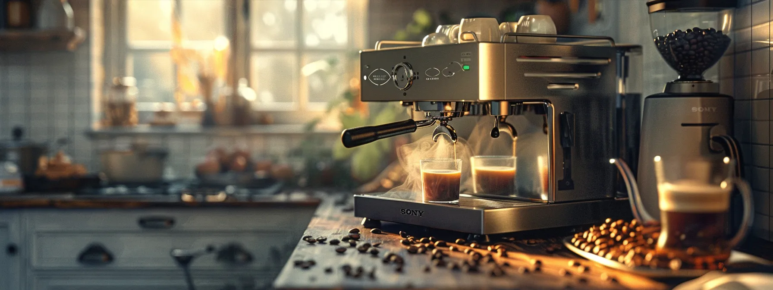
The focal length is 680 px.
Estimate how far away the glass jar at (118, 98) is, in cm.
308.8
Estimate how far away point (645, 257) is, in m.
1.135
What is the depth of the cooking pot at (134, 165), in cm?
288.7
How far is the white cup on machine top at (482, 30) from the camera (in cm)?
137.8
